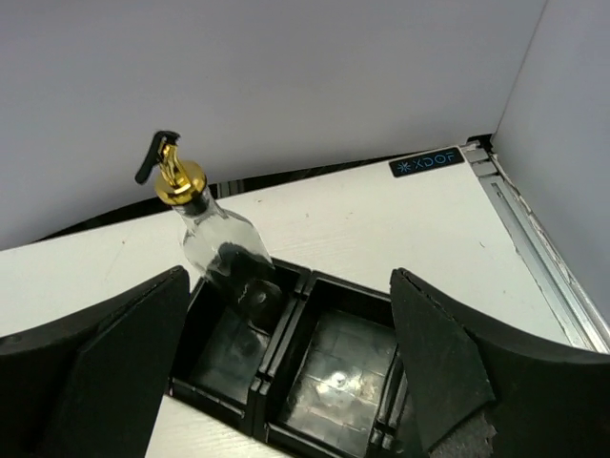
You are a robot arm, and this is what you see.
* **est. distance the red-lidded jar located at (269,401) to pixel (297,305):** not in frame
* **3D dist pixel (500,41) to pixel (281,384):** 47.2cm
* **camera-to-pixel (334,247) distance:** 51.7cm
